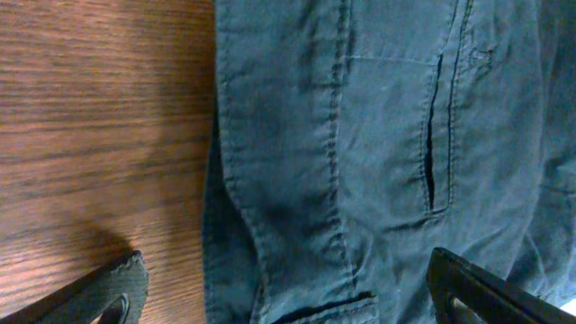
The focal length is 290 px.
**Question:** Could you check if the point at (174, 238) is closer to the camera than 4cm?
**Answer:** no

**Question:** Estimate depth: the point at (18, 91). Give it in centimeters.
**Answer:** 8.2cm.

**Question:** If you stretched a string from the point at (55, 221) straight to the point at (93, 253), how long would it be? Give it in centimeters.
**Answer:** Somewhere around 1.5cm.

